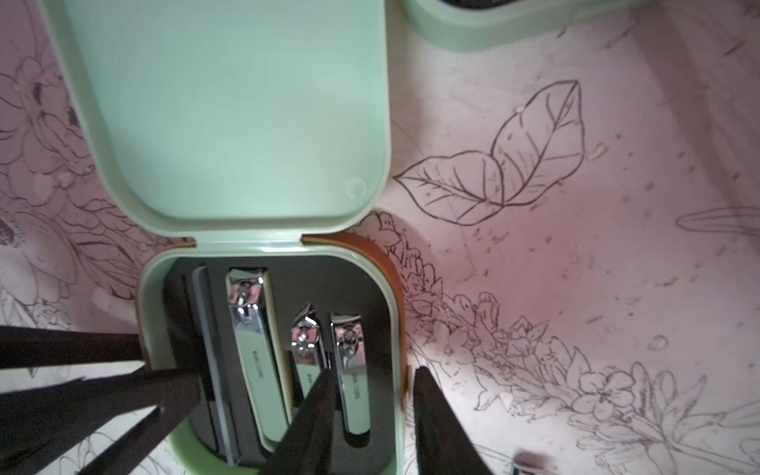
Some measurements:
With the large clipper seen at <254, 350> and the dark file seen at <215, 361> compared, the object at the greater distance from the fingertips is the dark file.
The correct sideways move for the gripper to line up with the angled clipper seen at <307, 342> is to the left.
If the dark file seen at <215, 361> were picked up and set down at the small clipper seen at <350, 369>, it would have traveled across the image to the right.
